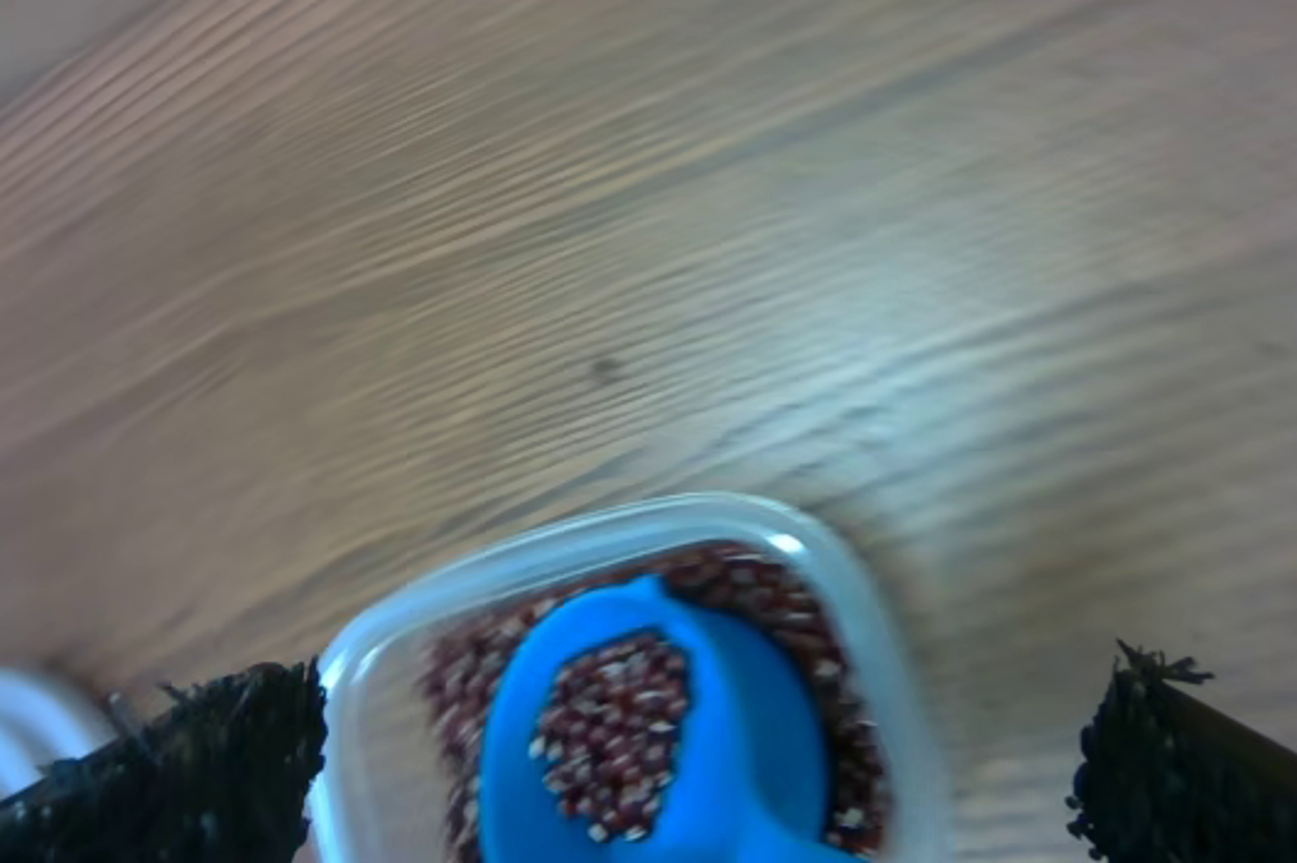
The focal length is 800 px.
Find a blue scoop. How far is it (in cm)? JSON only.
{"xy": [746, 802], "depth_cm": 16.6}
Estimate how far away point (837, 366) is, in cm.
25.1
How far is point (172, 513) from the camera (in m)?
0.323
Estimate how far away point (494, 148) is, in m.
0.290
